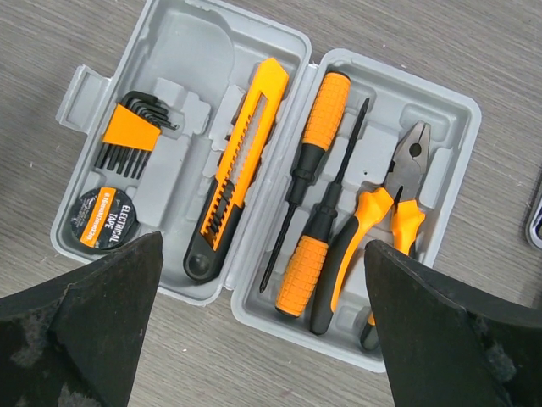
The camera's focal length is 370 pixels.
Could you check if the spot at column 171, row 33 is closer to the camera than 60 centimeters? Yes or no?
yes
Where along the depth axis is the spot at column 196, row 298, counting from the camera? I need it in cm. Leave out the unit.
24
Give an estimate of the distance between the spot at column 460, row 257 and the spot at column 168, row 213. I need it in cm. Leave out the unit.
22
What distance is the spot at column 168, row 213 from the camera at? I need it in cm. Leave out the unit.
26
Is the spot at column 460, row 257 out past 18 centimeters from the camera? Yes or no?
yes
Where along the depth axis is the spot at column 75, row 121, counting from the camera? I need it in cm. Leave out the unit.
24
